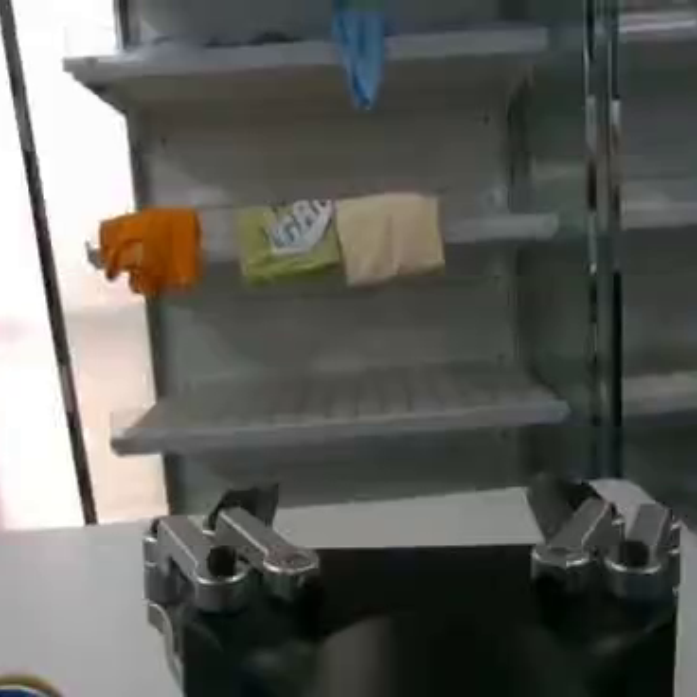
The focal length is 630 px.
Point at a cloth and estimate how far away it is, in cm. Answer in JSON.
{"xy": [391, 235], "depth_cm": 117.3}
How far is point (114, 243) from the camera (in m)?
1.167
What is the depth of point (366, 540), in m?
0.616
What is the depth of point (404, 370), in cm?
156.4
